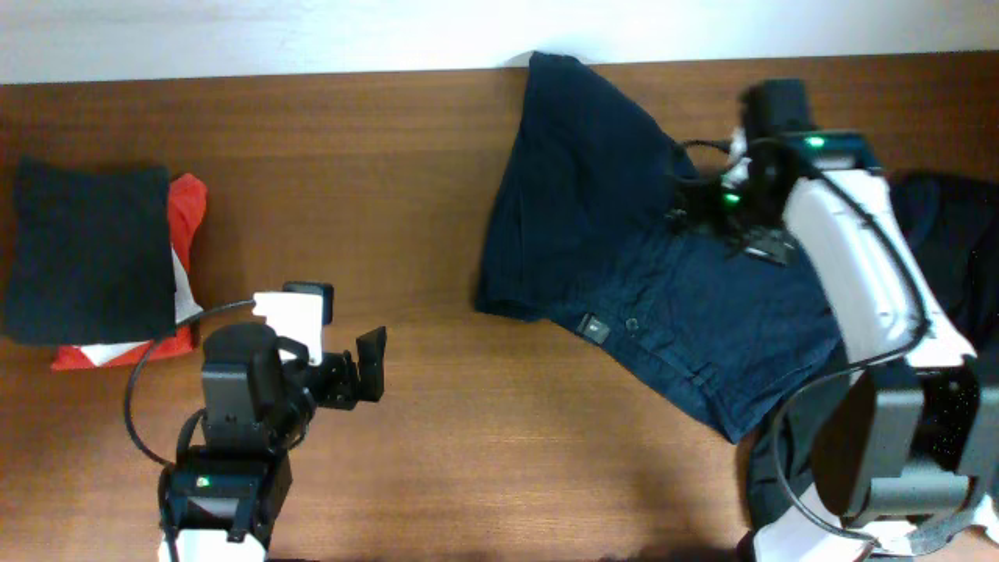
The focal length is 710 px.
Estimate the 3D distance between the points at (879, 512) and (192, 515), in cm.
48.5
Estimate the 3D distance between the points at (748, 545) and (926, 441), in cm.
27.5
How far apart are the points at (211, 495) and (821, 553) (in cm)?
48.3
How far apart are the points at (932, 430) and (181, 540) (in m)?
0.536
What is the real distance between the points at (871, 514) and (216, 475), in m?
0.473
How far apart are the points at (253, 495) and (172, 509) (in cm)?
5.9
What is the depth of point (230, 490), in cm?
53.3
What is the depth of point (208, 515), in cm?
52.2
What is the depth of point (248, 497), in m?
0.530
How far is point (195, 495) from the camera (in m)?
0.531
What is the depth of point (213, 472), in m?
0.543
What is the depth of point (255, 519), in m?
0.531
